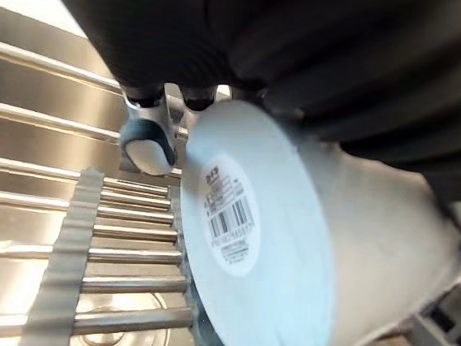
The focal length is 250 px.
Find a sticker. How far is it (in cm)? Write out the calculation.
Position in the image: (227, 196)
Edges: (221, 156), (239, 275)
Apparent size = sqrt((239 - 221)^2 + (275 - 156)^2) = 120 px
True size ≈ 4.9 cm
Depth = focal length * true size / apparent size = 250 * 4.9 / 120 = 10.2 cm
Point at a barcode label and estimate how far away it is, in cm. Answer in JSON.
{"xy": [236, 215], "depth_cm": 10.0}
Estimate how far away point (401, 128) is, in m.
0.062
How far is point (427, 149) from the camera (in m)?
0.060
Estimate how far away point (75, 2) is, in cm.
6.4
